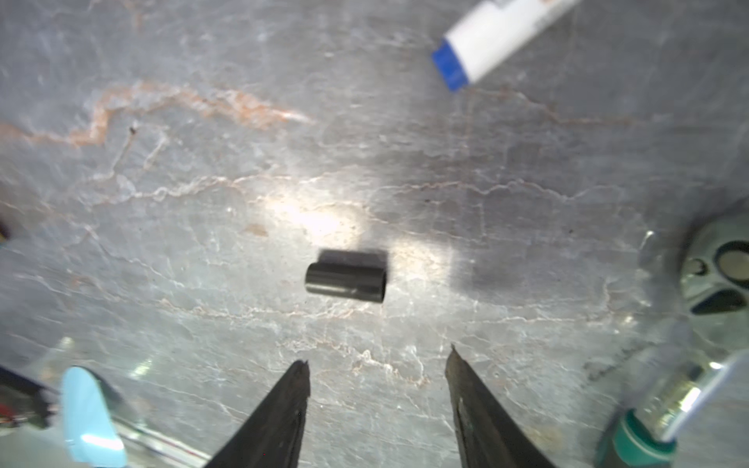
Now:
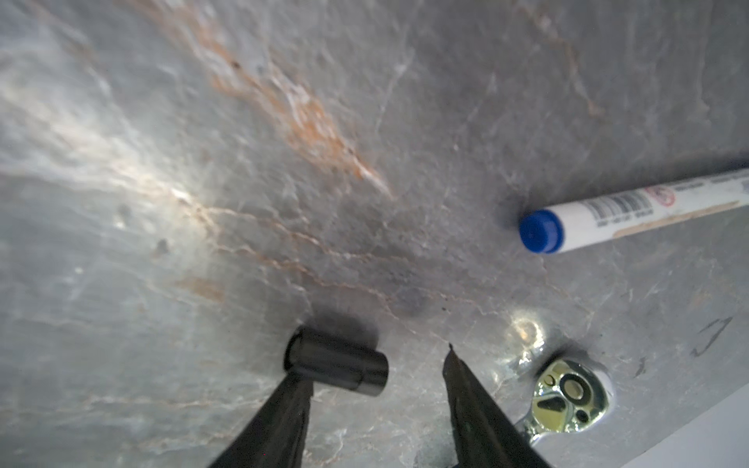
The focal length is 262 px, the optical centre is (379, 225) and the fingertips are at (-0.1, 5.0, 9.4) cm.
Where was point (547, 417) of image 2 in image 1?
[716, 327]
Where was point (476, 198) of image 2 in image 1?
[377, 80]
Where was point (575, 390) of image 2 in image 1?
[743, 264]
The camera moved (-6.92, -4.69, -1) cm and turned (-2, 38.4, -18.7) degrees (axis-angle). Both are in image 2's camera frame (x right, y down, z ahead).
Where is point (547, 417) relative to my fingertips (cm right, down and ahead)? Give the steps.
Same point in image 1: (716, 327)
Lens distortion: small
Without the rotation = (716, 327) rotated by (2, -38.4, 18.7) degrees = (416, 327)
Parallax in x = 416 - 547 = -131 px
Pixels from centre = 416 - 379 = 37 px
Depth = (focal length * move right - pixels from centre * move ahead) / parallax = (262 * (-6.92) - 37 * (-1)) / (-131) = (-1813.04 - (-37)) / (-131) = -1776.04 / (-131) = 13.6 cm
Right of the camera ≈ 8.8 cm
Down from the camera ≈ 9.4 cm
Offset = (right, down, depth) - fingertips = (8.8, 9.4, 13.6) - (-0.1, 5.0, 9.4) = (8.9, 4.4, 4.2) cm
Would the fingertips close on that exact spot? no
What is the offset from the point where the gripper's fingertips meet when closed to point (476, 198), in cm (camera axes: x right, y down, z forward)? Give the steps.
Same point in image 1: (377, 80)
Lens distortion: small
Without the rotation = (377, 80) rotated by (2, -38.4, 18.7) degrees = (239, 13)
Parallax in x = 239 - 476 = -237 px
Pixels from centre = 239 - 379 = -140 px
Depth = (focal length * move right - pixels from centre * move ahead) / parallax = (262 * (-6.92) - (-140) * (-1)) / (-237) = (-1813.04 - 140) / (-237) = -1953.04 / (-237) = 8.2 cm
Right of the camera = (x - centre x) * depth / focal length = (476 - 379) * 8.2 / 262 = 3.0 cm
Down from the camera = (y - centre y) * depth / focal length = (198 - 225) * 8.2 / 262 = -0.8 cm
Offset = (right, down, depth) - fingertips = (3.0, -0.8, 8.2) - (-0.1, 5.0, 9.4) = (3.1, -5.8, -1.2) cm
Would the fingertips close on that exact spot? no
